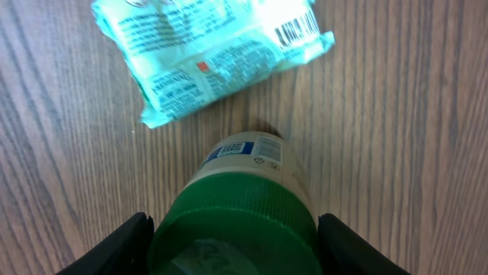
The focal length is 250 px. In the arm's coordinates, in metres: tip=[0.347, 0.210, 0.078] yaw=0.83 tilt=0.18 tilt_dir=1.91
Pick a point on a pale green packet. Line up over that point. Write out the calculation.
Pale green packet: pixel (202, 46)
Where the gripper would land: (241, 227)
Offset right in the image: about -0.017 m
Offset up in the image: about 0.070 m
Image right, in the arm's axes = (cos(yaw), sin(yaw)) = (cos(0.83), sin(0.83)) = (0.675, 0.738)
Image up, in the arm's axes = (-sin(yaw), cos(yaw)) = (-0.738, 0.675)
Move = offset right * image right + offset up * image up = -0.017 * (0.675, 0.738) + 0.070 * (-0.738, 0.675) = (-0.063, 0.035) m
New position = tip + move = (0.347, 0.210) + (-0.063, 0.035) = (0.284, 0.245) m
Length of the move = sqrt((-0.063)^2 + 0.035^2) = 0.072 m
Lined up before the move (within 0.02 m)? 0.072 >= 0.02, so no
